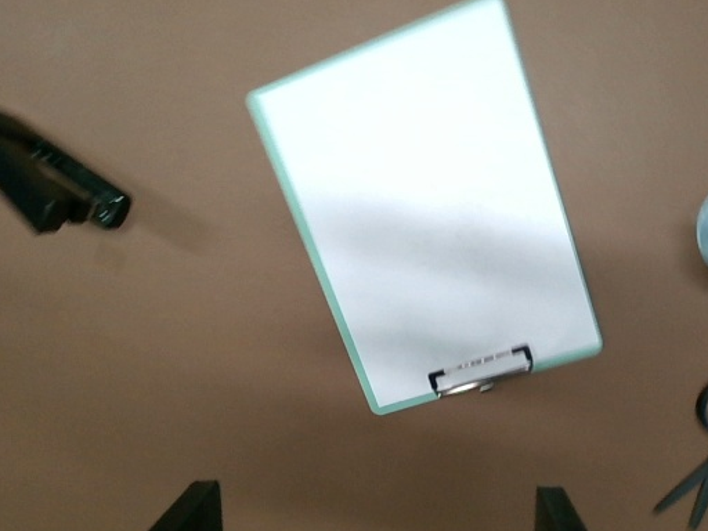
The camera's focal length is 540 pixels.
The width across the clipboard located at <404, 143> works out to 22.1cm.
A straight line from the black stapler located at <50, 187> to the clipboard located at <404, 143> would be 28.2cm long.
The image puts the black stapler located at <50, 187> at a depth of 41.5cm.
